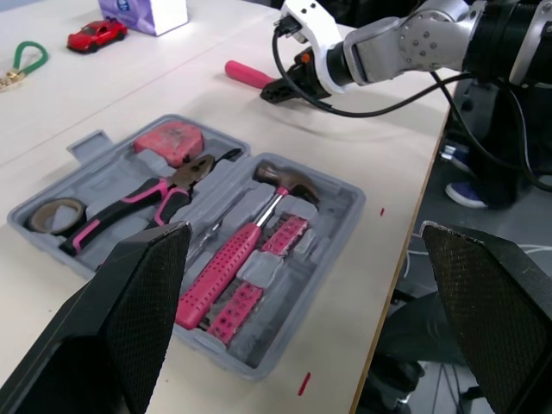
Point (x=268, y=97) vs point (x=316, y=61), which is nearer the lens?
Point (x=316, y=61).

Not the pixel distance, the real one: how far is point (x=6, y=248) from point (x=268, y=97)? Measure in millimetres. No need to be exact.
325mm.

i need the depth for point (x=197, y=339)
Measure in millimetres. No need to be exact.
212mm.

